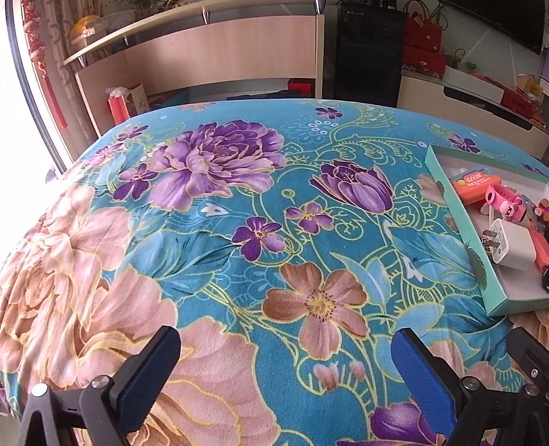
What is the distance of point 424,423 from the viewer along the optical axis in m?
0.103

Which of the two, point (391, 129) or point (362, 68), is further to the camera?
point (362, 68)

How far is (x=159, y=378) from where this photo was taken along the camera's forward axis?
0.256 feet

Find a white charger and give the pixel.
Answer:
[514,248]

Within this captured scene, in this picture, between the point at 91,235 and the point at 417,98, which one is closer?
the point at 91,235

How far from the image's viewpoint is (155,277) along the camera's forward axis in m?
0.195

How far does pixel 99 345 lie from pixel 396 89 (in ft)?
4.830

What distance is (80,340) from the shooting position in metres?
0.158

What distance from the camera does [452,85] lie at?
104.5cm

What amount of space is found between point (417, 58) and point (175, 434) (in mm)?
1722

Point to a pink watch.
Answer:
[504,200]

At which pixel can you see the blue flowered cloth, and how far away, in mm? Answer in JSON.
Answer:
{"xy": [238, 219], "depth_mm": 238}

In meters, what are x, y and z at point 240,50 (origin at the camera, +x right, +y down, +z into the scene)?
(-0.205, -1.008, 1.216)

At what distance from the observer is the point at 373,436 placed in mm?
104

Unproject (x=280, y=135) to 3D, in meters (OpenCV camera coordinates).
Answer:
(0.008, -0.127, 0.352)

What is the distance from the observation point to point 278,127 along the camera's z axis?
370 mm

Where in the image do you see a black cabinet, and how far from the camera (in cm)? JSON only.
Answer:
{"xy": [366, 58], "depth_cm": 101.2}

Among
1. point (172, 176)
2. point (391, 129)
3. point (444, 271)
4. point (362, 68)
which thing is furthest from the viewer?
point (362, 68)

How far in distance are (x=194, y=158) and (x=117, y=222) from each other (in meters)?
0.132

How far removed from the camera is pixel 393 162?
30.2 centimetres

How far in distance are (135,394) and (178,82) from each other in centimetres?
173.9

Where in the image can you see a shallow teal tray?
[543, 304]
